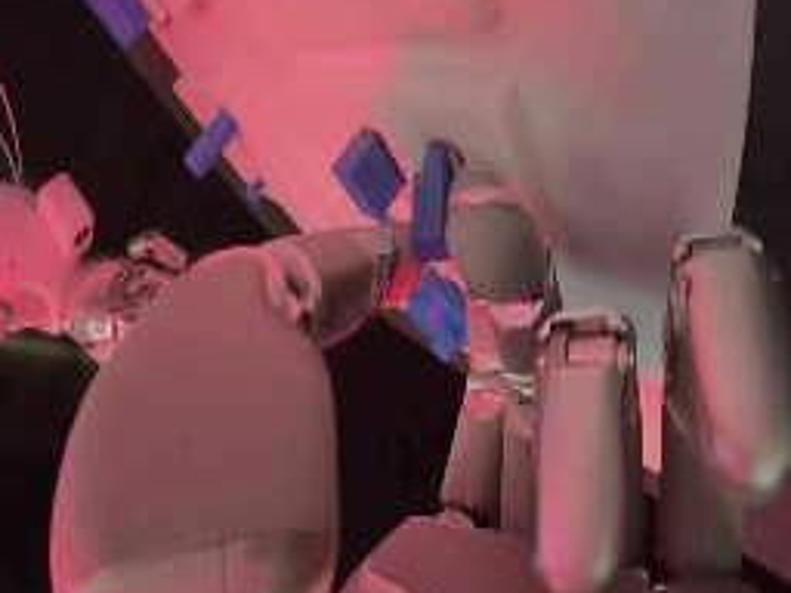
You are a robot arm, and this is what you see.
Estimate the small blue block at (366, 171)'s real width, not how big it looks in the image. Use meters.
0.018 m.

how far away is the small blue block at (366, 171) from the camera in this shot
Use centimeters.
13.7 cm.

